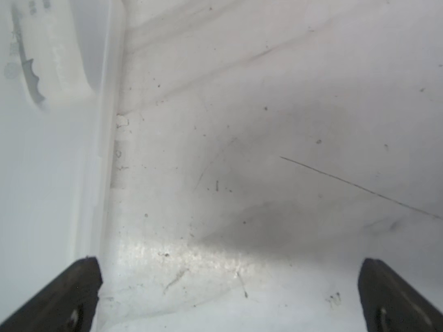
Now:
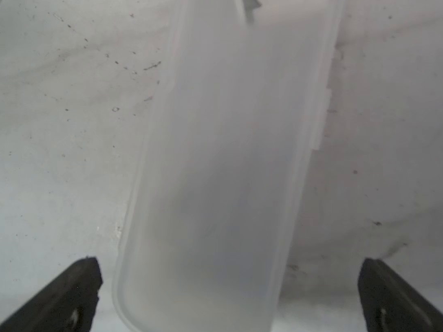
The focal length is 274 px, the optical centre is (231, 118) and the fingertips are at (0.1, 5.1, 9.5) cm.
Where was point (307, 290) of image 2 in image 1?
[121, 316]
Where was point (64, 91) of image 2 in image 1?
out of view
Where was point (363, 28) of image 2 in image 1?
[140, 97]
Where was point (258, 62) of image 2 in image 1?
[53, 141]
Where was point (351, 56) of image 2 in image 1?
[134, 121]
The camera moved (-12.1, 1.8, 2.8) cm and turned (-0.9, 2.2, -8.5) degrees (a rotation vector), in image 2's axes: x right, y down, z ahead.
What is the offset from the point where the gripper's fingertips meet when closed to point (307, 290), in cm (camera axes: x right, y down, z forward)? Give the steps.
Same point in image 1: (121, 316)
Lens distortion: small
Without the rotation = (121, 316) rotated by (0.9, -2.2, 8.5) degrees = (82, 294)
Parallax in x = 82 - 307 = -225 px
Pixels from centre = 82 - 231 = -149 px
Depth = (focal length * move right - pixels from centre * move ahead) / parallax = (274 * (-12.1) - (-149) * 2.8) / (-225) = (-3315.4 - (-417.2)) / (-225) = -2898.2 / (-225) = 12.9 cm
Right of the camera ~ 3.6 cm
Down from the camera ~ 7.5 cm
Offset = (right, down, depth) - fingertips = (3.6, 7.5, 12.9) - (0.1, 5.1, 9.5) = (3.5, 2.4, 3.4) cm
Between the fingers? no
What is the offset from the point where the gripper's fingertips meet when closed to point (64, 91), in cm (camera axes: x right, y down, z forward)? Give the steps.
Same point in image 1: out of view, so can't triangulate
Depth ~ 15.0 cm
Right of the camera = (x - centre x) * depth / focal length = (64 - 231) * 15.0 / 274 = -9.1 cm
Down from the camera = (y - centre y) * depth / focal length = (91 - 118) * 15.0 / 274 = -1.5 cm
Offset = (right, down, depth) - fingertips = (-9.1, -1.5, 15.0) - (0.1, 5.1, 9.5) = (-9.2, -6.6, 5.5) cm
Between the fingers? no
